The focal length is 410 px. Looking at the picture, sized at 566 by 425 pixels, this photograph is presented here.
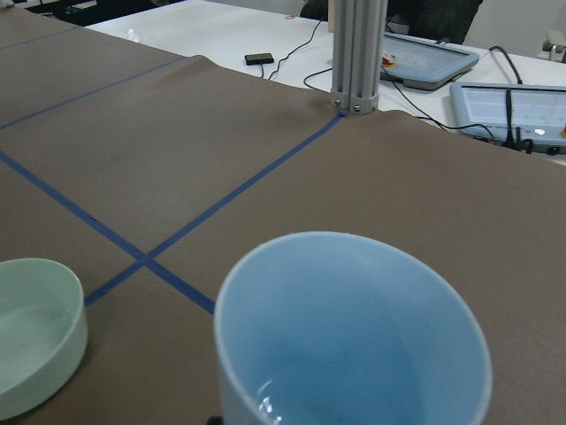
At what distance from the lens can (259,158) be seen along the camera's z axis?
1.691ft

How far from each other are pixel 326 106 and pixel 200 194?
0.862 feet

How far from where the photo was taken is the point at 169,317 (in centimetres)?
33.3

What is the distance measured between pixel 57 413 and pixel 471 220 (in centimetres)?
39.3

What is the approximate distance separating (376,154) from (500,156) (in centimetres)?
15.2

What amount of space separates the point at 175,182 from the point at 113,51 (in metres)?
0.54

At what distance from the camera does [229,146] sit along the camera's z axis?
54.1 centimetres

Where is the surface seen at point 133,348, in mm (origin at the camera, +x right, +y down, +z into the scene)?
(-114, 105, 312)

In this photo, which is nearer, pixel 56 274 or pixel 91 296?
pixel 56 274

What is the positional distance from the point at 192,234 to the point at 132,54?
0.60m

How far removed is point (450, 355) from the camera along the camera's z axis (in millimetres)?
149

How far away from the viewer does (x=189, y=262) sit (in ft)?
1.25

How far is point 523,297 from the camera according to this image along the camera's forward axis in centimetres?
33.9

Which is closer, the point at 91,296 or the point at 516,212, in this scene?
the point at 91,296

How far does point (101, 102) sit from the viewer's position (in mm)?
666

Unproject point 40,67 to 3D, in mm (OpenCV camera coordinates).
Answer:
(-480, -283, 803)

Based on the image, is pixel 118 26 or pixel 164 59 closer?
pixel 164 59

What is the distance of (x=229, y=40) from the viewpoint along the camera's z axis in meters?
1.24

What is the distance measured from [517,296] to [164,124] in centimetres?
49.2

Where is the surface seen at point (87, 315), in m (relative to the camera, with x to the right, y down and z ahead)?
(-0.162, 0.087, 0.337)

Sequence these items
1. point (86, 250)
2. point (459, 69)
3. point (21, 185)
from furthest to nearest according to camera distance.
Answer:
point (459, 69) → point (21, 185) → point (86, 250)

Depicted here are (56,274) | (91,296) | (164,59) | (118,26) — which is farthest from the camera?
(118,26)

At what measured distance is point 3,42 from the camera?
0.94 m
